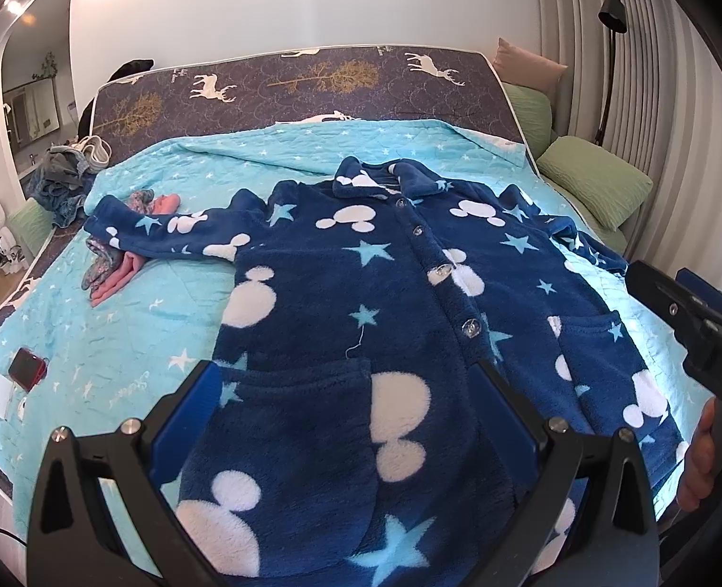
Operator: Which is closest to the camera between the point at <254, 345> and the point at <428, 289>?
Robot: the point at <254, 345>
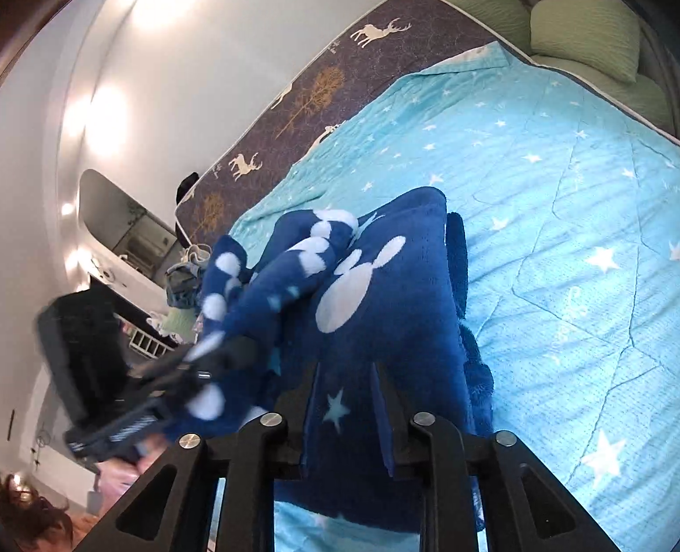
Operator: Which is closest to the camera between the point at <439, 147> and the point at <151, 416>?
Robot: the point at <151, 416>
